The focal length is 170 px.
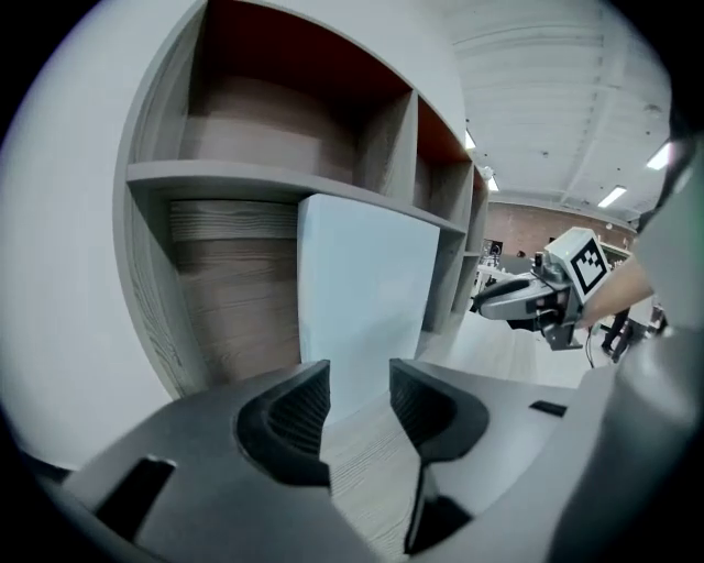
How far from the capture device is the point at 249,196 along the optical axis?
6.54 inches

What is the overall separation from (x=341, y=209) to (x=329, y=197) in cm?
1.7

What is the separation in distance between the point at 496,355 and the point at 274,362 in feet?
2.080

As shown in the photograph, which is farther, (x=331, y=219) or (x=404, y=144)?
(x=404, y=144)

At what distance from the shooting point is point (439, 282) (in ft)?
1.657

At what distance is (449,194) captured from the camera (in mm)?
435

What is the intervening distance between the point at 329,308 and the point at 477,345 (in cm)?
55.6

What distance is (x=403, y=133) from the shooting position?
20.4 centimetres

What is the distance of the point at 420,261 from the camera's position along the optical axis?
263 millimetres

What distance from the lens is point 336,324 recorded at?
18.8 cm

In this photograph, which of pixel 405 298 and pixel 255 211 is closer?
pixel 255 211

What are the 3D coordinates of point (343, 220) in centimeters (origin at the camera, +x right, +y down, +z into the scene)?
(-1.1, -6.1, 15.9)

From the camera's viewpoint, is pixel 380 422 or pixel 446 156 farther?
pixel 446 156

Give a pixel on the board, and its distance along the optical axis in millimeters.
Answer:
(362,296), 201 millimeters

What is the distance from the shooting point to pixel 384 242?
7.89 inches

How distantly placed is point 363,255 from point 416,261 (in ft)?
0.369

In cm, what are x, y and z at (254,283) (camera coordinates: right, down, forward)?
(-16.3, 0.2, 24.7)

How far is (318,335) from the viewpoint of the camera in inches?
6.96
